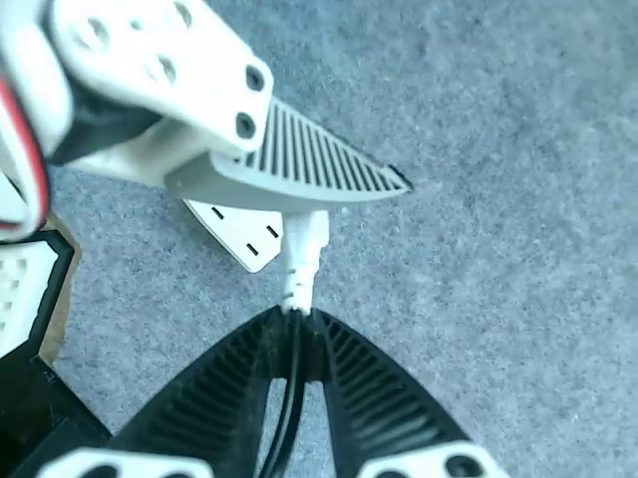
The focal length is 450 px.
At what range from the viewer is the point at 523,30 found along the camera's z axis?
205 millimetres

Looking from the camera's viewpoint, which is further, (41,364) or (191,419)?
(41,364)

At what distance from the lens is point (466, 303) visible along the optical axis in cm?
22.6

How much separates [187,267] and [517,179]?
165 mm

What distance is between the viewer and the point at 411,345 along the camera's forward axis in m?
0.229

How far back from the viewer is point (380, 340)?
228mm

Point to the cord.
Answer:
(288,393)

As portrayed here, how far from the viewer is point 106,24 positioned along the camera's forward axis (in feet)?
0.206

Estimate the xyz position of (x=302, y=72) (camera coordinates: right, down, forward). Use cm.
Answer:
(-1.2, -7.6, 20.3)

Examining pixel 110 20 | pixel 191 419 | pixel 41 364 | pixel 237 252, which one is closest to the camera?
pixel 110 20

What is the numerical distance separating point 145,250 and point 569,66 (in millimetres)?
217

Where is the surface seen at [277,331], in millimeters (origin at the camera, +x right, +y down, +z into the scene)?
(-13, 24, 116)

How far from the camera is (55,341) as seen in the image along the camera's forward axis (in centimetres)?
21.9

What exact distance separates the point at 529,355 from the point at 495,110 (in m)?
0.125

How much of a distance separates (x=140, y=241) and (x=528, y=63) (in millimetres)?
199

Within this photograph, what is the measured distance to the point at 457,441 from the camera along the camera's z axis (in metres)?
0.081

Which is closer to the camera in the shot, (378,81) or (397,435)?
(397,435)

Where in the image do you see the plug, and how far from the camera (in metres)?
(304,250), 0.125 metres

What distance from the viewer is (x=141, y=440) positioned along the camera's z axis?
7.9cm
